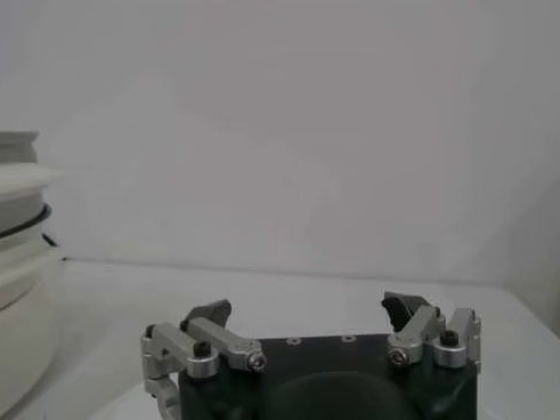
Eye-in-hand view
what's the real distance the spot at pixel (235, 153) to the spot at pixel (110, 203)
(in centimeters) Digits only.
23.2

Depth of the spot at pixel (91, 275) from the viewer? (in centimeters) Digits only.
59.9

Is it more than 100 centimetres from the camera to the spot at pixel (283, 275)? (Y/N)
N

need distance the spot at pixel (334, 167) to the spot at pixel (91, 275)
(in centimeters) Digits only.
41.7

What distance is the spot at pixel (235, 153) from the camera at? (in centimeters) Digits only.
57.5

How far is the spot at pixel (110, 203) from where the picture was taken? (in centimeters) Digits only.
62.6

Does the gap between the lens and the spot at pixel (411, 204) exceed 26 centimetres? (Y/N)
Y

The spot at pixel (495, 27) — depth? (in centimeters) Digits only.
48.2

